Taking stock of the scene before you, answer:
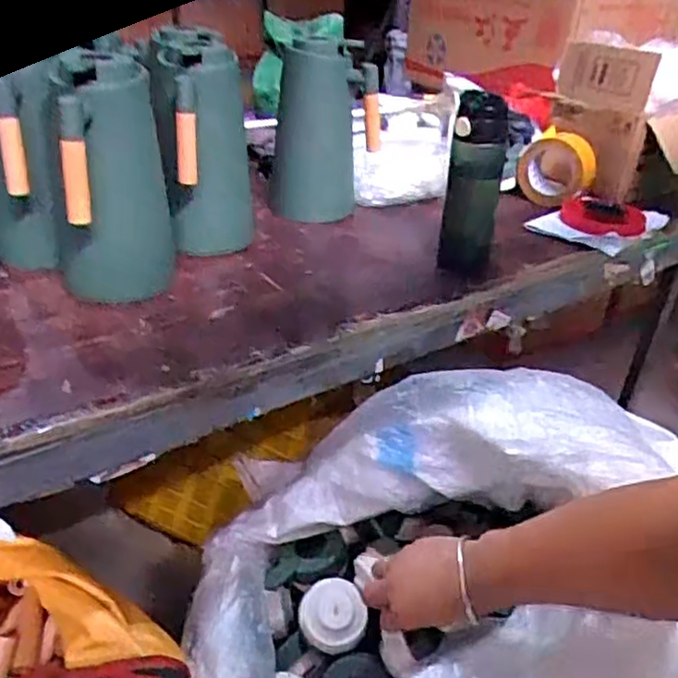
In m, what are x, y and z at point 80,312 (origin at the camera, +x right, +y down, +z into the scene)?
(-0.293, -0.030, 0.765)

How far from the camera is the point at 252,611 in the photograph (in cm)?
67.4

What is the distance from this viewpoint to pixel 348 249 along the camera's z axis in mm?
969

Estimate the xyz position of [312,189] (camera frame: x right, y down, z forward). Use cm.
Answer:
(-5.3, -30.3, 137.1)

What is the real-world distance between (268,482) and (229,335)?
0.959ft

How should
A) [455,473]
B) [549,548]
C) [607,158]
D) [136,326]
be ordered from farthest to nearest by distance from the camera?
[607,158], [136,326], [455,473], [549,548]

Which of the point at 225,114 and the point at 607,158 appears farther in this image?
the point at 607,158

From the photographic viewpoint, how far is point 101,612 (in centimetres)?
64.9

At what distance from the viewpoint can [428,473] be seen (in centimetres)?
65.4

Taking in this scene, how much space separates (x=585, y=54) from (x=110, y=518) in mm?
1157

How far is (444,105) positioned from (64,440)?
1062mm

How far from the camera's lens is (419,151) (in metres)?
1.091

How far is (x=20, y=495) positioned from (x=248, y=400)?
0.734ft

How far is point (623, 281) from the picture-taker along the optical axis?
0.998 m

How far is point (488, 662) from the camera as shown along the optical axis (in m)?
0.577

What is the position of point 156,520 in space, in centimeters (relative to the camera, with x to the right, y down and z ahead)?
(-32.5, 32.3, 120.2)

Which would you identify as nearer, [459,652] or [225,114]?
[459,652]

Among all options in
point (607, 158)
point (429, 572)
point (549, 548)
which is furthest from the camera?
point (607, 158)

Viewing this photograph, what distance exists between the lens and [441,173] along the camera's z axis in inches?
42.34

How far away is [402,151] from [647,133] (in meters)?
0.411

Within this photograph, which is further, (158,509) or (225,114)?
(158,509)

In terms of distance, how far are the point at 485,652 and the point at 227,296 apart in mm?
478

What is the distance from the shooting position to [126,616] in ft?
2.183
